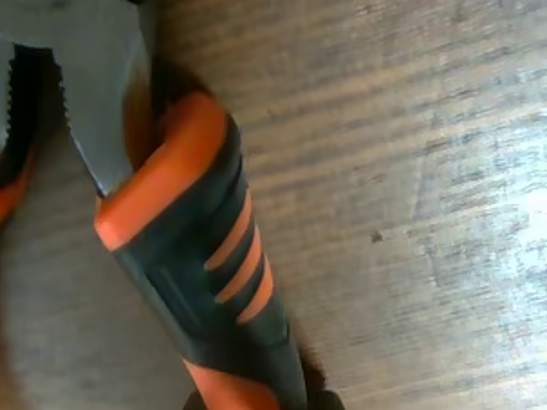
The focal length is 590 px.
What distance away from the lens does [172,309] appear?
71mm

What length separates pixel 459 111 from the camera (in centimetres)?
7.3

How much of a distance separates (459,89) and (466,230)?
2.1cm

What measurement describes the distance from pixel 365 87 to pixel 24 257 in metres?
0.052

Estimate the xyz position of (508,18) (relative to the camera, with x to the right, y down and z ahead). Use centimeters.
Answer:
(2.7, -2.1, 6.7)

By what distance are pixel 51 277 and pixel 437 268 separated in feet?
0.183

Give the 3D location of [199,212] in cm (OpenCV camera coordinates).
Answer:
(-0.8, 0.1, 6.6)

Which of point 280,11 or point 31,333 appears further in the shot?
point 31,333

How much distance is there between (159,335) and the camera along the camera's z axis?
3.55 inches

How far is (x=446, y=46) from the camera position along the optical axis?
0.226 feet

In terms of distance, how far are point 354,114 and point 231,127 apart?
0.016 metres

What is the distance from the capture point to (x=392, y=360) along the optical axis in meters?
0.094

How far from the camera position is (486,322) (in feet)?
0.298

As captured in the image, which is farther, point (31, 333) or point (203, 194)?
point (31, 333)

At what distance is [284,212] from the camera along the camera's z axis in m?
0.080

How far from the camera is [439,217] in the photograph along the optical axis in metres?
0.081

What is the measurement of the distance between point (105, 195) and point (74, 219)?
15mm

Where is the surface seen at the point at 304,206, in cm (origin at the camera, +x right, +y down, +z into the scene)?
(0.4, 0.0, 7.9)

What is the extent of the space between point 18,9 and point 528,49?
0.057 meters

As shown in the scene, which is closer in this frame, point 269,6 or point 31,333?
point 269,6

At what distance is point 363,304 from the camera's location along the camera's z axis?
0.290 ft
